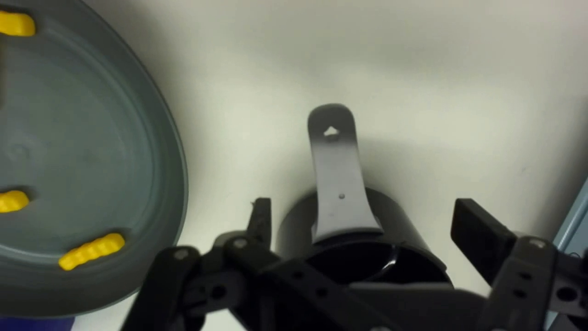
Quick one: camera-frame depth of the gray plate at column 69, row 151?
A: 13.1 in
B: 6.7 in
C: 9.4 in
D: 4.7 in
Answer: C
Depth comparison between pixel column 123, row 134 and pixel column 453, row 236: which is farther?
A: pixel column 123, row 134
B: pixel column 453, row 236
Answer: A
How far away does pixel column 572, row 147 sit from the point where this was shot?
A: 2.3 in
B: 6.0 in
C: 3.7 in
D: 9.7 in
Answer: D
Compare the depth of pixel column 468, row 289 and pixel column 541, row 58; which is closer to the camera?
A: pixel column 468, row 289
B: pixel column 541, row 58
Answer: B
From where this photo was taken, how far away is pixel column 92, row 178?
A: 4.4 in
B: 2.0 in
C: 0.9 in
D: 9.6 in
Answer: D
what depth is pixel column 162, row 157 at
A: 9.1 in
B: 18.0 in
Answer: A
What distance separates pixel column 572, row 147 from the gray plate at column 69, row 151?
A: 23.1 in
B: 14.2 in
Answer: B
